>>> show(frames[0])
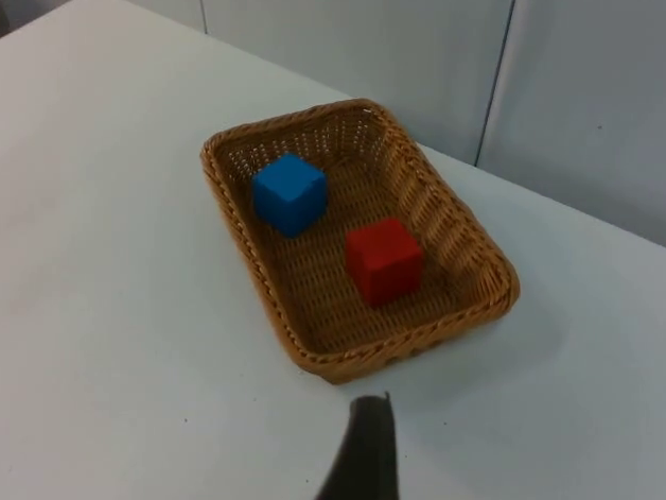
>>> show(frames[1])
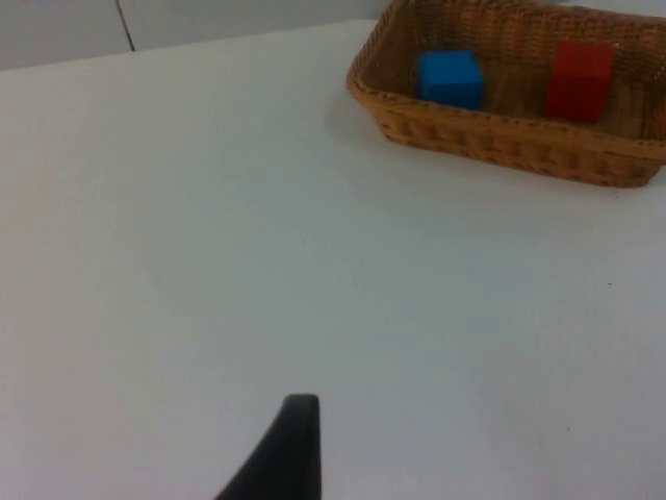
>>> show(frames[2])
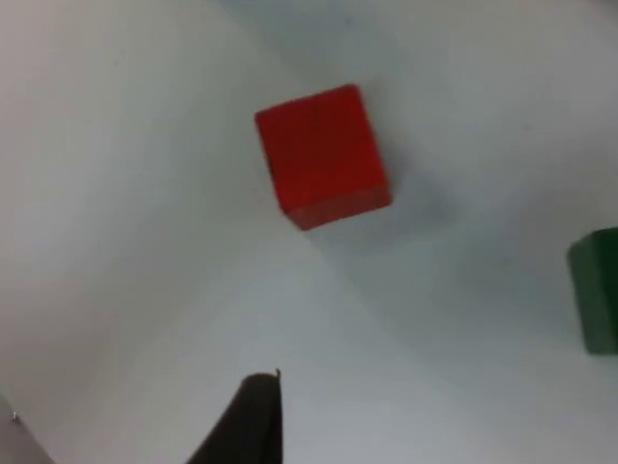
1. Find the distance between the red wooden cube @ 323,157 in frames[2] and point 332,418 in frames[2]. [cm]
12.2
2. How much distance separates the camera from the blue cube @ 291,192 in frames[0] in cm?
58.2
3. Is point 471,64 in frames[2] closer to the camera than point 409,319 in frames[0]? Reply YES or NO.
YES
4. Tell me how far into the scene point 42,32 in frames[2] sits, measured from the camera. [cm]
38.1
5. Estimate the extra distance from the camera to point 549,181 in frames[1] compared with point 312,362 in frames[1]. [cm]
10.9
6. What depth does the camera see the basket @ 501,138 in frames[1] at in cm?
53.9
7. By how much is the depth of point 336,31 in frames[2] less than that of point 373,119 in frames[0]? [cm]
30.8
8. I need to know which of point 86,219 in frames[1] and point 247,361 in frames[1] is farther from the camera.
point 86,219 in frames[1]
